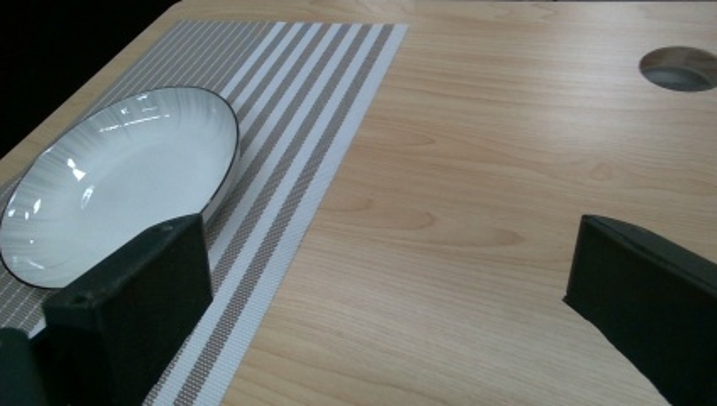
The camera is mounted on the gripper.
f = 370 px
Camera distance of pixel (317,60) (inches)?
13.6

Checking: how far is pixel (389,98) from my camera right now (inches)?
11.6

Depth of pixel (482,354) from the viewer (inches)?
7.0

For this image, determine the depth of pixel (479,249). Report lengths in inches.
8.3

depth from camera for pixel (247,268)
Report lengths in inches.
9.1

